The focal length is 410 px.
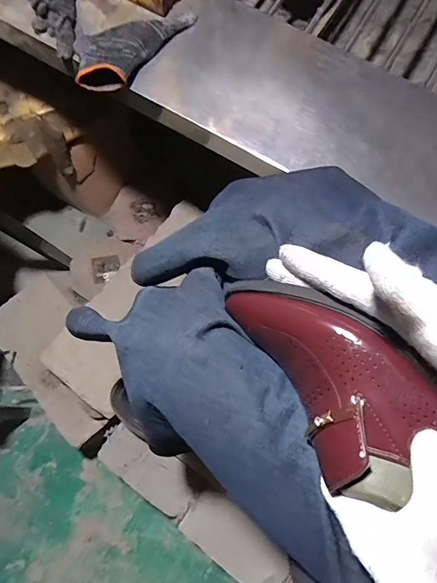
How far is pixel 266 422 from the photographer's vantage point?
0.353 metres

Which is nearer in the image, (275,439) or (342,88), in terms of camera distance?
(275,439)

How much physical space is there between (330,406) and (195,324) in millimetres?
134

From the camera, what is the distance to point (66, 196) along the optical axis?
3.976ft

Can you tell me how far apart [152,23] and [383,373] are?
1.800 feet

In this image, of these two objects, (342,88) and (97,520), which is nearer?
(342,88)

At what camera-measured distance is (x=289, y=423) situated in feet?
1.170

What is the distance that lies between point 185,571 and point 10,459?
54.1 centimetres

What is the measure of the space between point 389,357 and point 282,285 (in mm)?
104

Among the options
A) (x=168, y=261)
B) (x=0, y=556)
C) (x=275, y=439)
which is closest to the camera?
(x=275, y=439)

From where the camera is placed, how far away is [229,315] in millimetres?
384

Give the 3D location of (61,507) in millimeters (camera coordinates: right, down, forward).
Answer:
(-404, 557, 1065)

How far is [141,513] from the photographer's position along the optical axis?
1.062 m

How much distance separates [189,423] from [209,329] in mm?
87

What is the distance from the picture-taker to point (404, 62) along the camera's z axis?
2.484 feet

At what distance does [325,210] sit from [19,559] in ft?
3.816

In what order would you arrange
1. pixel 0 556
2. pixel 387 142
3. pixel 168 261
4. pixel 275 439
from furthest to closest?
pixel 0 556
pixel 387 142
pixel 168 261
pixel 275 439

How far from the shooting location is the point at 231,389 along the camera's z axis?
0.358 meters

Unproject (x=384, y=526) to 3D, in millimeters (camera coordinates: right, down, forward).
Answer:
(113, 159, 279)

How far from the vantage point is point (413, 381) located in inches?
11.71

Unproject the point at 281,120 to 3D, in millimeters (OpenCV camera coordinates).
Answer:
(85, -228, 551)

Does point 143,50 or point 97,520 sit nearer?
point 143,50

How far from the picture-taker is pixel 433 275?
1.226 feet
